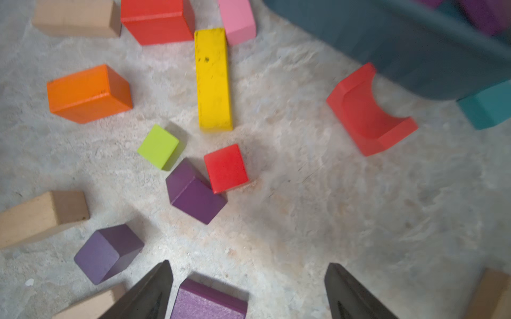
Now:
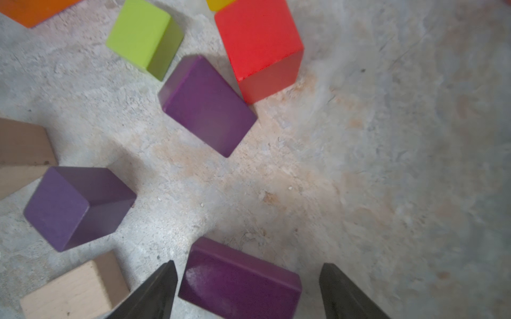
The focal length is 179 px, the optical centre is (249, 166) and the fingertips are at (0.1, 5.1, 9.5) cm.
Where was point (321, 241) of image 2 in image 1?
[261, 283]
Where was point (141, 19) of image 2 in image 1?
[161, 140]
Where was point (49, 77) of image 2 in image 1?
[91, 158]
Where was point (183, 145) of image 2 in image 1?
[179, 213]
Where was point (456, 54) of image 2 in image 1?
[337, 178]
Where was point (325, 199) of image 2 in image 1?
[265, 256]
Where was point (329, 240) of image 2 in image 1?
[266, 282]
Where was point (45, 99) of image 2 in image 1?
[86, 172]
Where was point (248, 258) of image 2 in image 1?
[215, 292]
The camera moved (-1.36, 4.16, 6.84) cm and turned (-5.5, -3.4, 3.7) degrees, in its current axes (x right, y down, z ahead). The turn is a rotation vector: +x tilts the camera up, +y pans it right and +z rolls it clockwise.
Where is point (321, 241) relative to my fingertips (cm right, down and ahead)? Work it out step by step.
Same point in image 1: (261, 283)
Lens distortion: small
Without the rotation = (261, 283) rotated by (5.5, 3.4, -3.7) degrees = (277, 259)
Parallax in x = 277 - 321 = -44 px
Pixels from centre = 277 - 249 = 28 px
Depth = (focal length * move right - pixels from centre * move ahead) / parallax = (179 * (-1.36) - 28 * 6.84) / (-44) = (-243.44 - 191.52) / (-44) = -434.96 / (-44) = 9.9 cm
Right of the camera: about 4.0 cm
Down from the camera: about 3.9 cm
From the fingertips = (right, down, depth) - fingertips = (4.0, 3.9, 9.9) - (0.1, 5.1, 9.5) = (3.9, -1.2, 0.4) cm
Between the fingers? maybe
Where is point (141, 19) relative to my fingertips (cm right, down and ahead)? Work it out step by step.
Same point in image 1: (161, 140)
Lens distortion: small
Without the rotation = (161, 140) rotated by (5.5, 3.4, -3.7) degrees = (170, 129)
Parallax in y = 129 - 19 = 110 px
Pixels from centre = 129 - 166 = -37 px
Depth = (focal length * move down - pixels from centre * move ahead) / parallax = (179 * 4.16 - (-37) * 6.84) / 110 = (744.64 - (-253.08)) / 110 = 997.72 / 110 = 9.1 cm
Right of the camera: about -5.4 cm
Down from the camera: about -7.0 cm
From the fingertips = (right, down, depth) - fingertips = (-5.4, -7.0, 9.1) - (0.1, 5.1, 9.5) = (-5.5, -12.1, -0.4) cm
Between the fingers? no
